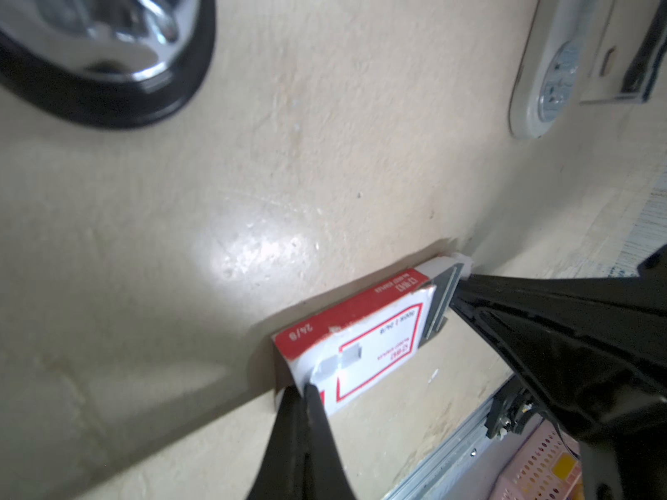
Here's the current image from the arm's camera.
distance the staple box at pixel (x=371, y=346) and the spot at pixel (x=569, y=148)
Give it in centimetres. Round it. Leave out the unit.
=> 19
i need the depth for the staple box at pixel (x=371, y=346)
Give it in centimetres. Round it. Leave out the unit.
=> 11
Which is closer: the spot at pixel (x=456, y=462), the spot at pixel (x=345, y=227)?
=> spot at pixel (x=345, y=227)
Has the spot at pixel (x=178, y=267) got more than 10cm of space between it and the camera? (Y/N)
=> N
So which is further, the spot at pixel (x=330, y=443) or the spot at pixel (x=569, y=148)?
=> spot at pixel (x=569, y=148)
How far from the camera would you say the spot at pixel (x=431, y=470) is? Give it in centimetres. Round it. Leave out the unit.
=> 28
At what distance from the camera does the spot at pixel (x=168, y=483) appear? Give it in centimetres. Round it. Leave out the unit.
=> 9
